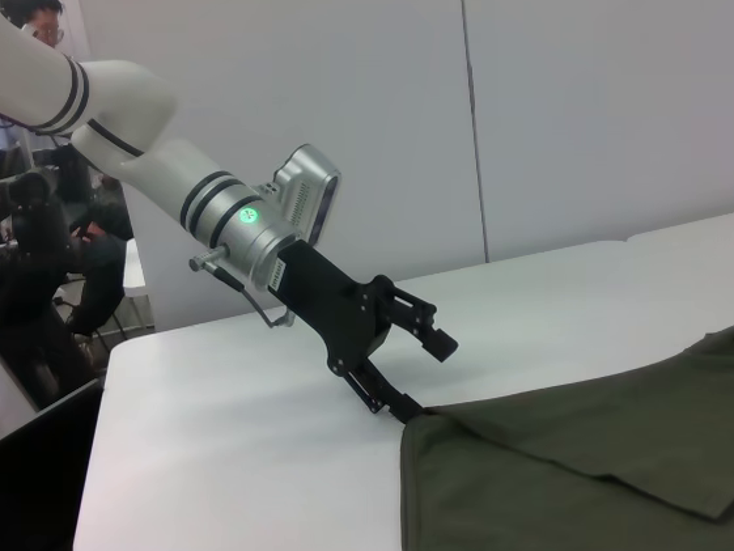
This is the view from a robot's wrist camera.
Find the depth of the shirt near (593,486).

Around 51.1 cm.

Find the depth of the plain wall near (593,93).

Around 98.7 cm.

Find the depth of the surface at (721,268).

Around 85.9 cm.

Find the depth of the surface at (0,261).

Around 168.4 cm.

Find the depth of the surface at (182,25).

Around 85.0 cm.

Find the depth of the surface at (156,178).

Around 63.7 cm.

